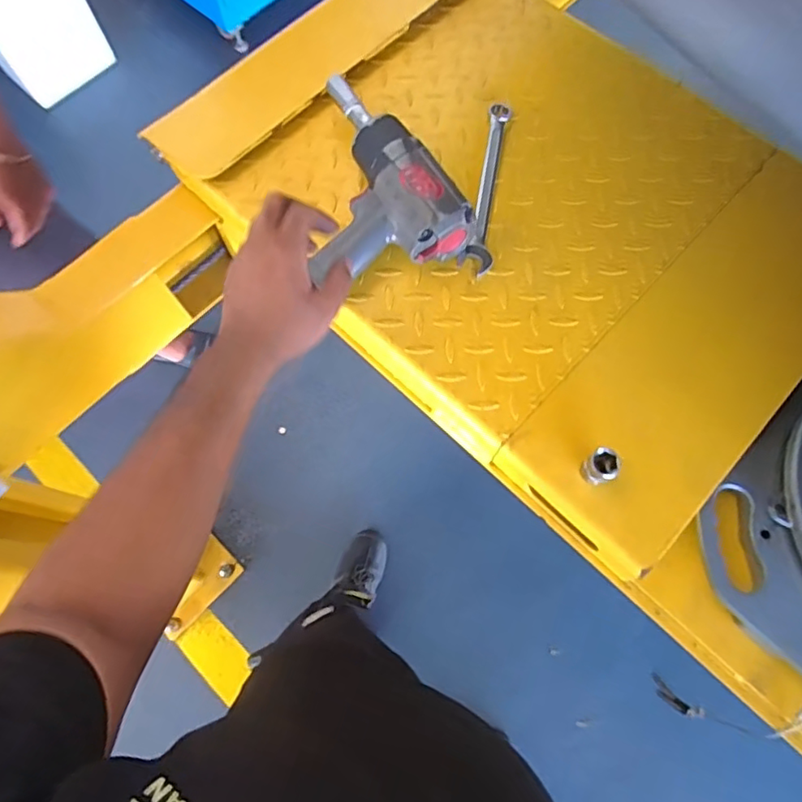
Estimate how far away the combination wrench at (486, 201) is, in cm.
63.5
